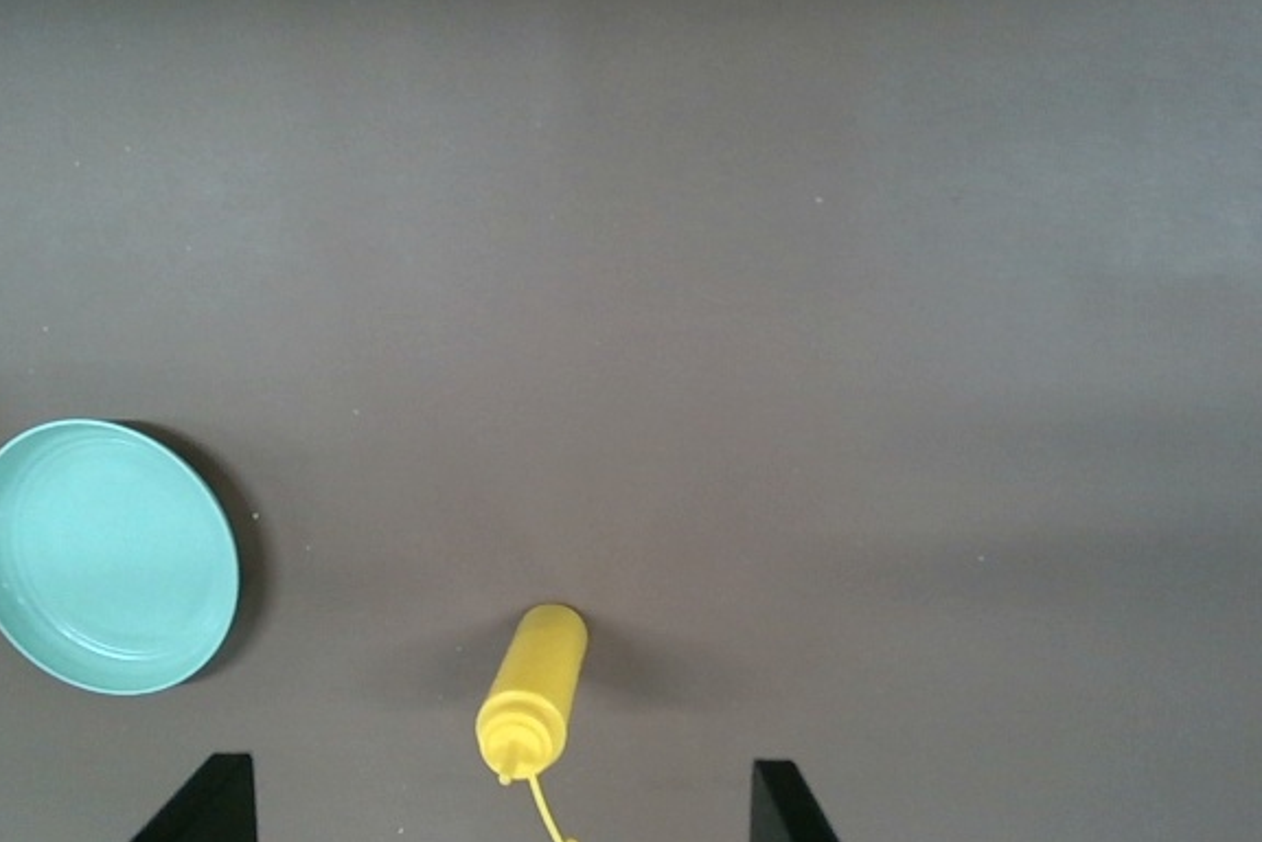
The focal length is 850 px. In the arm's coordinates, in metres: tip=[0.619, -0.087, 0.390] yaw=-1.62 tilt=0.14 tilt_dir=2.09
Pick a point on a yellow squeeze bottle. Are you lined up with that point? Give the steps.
Yellow squeeze bottle: at (524, 715)
Where the gripper would land: (616, 444)
Gap right in the image ≈ -0.040 m
Gap up in the image ≈ -0.117 m
Image right, in the arm's axes = (cos(yaw), sin(yaw)) = (cos(-1.62), sin(-1.62)) = (-0.049, -0.999)
Image up, in the arm's axes = (-sin(yaw), cos(yaw)) = (0.999, -0.049)
Move = gap right × image right + gap up × image up = -0.040 × (-0.049, -0.999) + (-0.117) × (0.999, -0.049) = (-0.115, 0.046) m
Target = tip + move = (0.619, -0.087) + (-0.115, 0.046) = (0.504, -0.041) m
Length of the move = √((-0.115)² + 0.046²) = 0.124 m
Lined up (within 0.02 m)? 0.124 ≥ 0.02, so no
